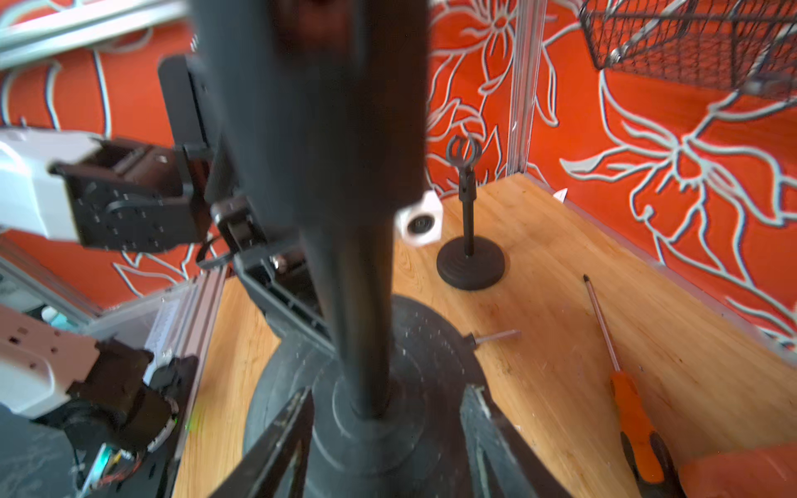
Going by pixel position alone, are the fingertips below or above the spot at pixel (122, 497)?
In the photo, the fingertips are above the spot at pixel (122, 497).
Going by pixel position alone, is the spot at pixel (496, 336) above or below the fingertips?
In the picture, the spot at pixel (496, 336) is above the fingertips.
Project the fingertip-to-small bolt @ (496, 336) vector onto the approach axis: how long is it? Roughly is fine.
232 mm forward.
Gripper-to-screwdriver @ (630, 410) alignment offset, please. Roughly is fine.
Translate 244 mm right and 182 mm down.
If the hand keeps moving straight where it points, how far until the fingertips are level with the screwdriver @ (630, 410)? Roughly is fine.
Approx. 123 mm.
